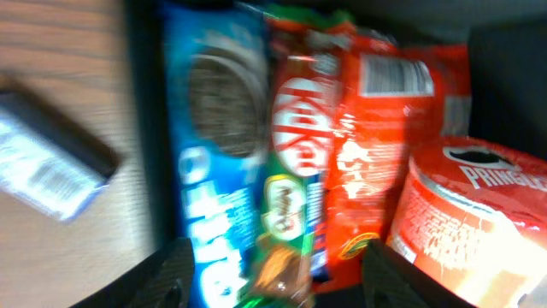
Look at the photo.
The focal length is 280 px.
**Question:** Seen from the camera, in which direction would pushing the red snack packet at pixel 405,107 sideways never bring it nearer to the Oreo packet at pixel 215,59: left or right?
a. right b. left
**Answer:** a

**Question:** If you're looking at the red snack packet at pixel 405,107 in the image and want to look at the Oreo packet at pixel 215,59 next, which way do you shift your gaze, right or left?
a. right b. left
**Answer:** b

